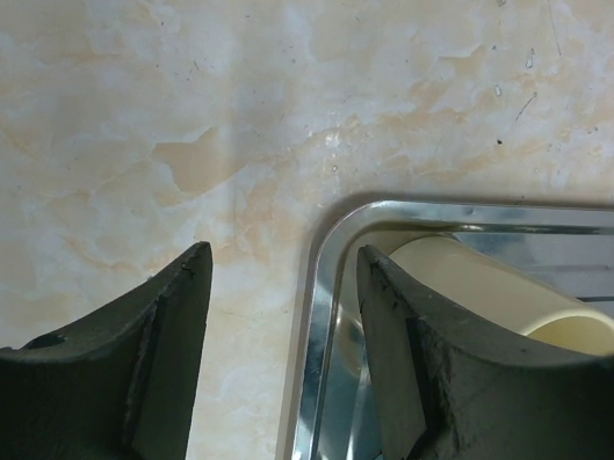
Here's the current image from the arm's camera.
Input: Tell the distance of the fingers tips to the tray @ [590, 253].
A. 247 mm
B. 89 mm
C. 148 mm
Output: A
